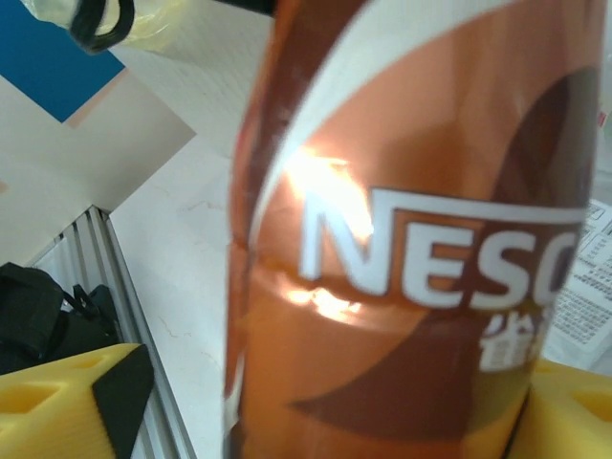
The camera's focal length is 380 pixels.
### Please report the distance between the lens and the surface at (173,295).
About 0.433 m

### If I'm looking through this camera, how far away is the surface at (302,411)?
About 0.061 m

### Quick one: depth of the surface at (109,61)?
About 0.556 m

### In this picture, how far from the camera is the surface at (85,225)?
About 0.626 m

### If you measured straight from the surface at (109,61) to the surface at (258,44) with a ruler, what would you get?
About 0.301 m

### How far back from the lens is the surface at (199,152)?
About 0.584 m

